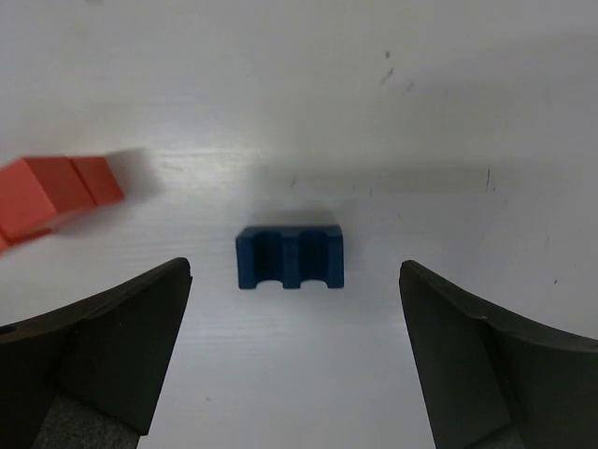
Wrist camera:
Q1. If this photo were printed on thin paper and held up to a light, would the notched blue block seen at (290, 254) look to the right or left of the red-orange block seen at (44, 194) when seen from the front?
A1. Right.

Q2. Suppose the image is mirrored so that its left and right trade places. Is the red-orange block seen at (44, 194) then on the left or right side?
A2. Right.

